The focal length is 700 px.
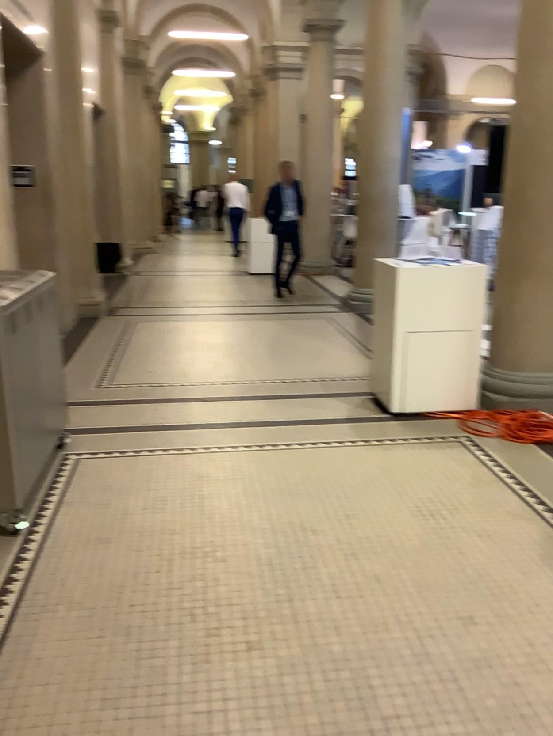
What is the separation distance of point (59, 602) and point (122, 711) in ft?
2.14

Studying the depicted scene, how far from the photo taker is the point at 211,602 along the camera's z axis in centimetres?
255

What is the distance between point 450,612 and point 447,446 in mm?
1718

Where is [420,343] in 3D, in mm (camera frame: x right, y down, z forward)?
(944, -157, 4597)

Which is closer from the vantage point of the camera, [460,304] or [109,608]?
[109,608]

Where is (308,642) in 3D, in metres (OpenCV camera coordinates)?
(0.10, 0.91, 2.33)

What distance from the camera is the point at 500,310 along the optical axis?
4.72m

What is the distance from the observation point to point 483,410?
4741 millimetres

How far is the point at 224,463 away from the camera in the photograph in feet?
12.7

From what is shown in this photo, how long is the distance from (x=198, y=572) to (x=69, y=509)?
87 cm

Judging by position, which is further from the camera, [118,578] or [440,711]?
[118,578]

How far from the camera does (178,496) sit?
3.45m

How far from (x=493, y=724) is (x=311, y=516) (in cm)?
139

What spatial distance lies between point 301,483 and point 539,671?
1632 millimetres

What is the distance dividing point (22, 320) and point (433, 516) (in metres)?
2.16

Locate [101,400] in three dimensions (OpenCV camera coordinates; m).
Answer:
(-1.19, 0.22, 4.85)

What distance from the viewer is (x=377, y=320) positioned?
4878mm

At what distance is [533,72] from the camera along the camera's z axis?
4.32 m

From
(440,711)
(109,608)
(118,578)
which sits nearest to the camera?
(440,711)

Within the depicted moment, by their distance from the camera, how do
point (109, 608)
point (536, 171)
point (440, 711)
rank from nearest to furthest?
1. point (440, 711)
2. point (109, 608)
3. point (536, 171)

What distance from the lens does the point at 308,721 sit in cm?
197

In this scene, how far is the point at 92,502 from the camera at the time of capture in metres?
3.37
